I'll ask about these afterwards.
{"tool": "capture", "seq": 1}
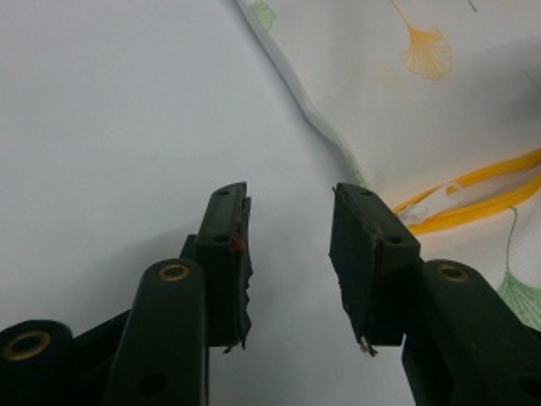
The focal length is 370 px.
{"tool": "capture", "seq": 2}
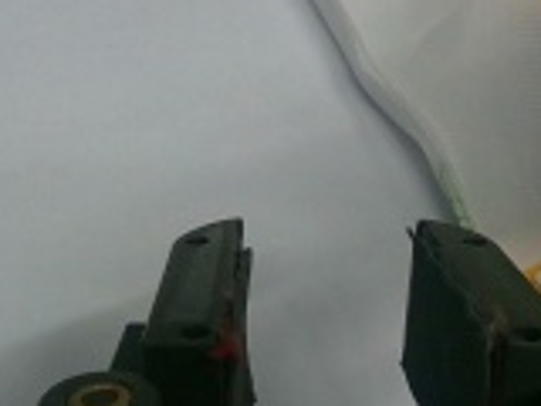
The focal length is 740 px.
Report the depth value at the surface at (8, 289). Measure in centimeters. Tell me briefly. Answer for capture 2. 14.3 cm.
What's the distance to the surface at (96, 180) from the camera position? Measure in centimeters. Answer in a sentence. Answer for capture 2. It's about 16.0 cm away.
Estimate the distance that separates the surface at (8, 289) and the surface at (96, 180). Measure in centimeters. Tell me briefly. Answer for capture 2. ~3.1 cm
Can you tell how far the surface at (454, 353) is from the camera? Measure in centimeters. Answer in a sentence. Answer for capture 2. It's roughly 8.5 cm from the lens.
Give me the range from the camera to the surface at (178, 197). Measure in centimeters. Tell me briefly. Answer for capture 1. Roughly 15.0 cm.
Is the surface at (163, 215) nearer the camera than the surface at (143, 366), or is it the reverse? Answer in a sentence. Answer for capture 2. That's the surface at (143, 366).
